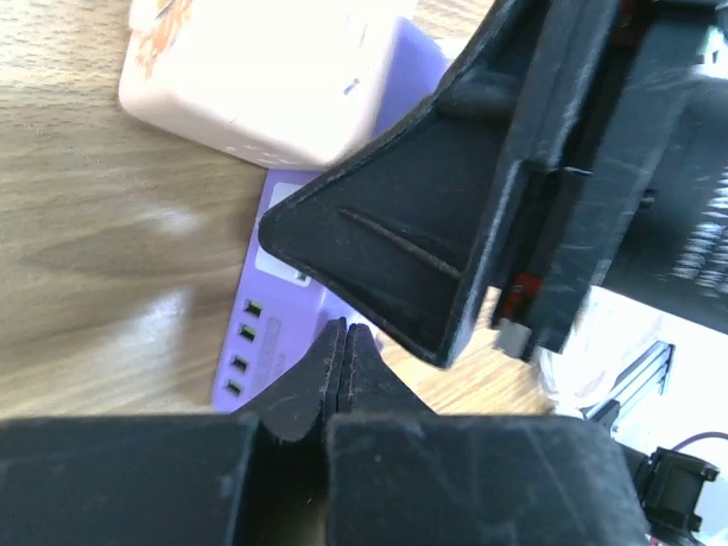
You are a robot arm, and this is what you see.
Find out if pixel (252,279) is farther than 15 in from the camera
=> No
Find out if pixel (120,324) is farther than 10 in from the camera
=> No
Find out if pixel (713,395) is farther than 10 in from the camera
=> Yes
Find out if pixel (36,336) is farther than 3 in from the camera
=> Yes
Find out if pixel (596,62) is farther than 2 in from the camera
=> Yes
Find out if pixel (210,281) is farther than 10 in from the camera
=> No
